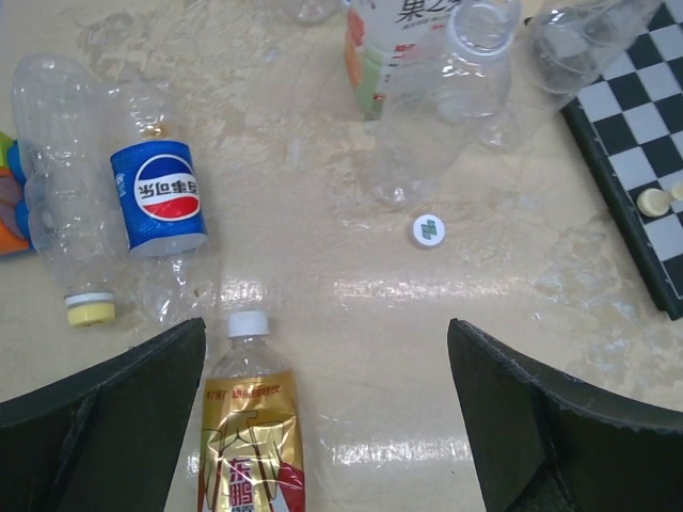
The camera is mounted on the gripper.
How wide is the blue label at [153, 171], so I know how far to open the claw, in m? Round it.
approximately 0.06 metres
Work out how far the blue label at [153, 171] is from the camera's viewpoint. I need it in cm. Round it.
approximately 31 centimetres
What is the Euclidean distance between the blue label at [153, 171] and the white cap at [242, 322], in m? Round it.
approximately 0.13 metres
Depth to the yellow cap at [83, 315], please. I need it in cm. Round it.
approximately 29 centimetres
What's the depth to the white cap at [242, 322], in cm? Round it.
approximately 31 centimetres
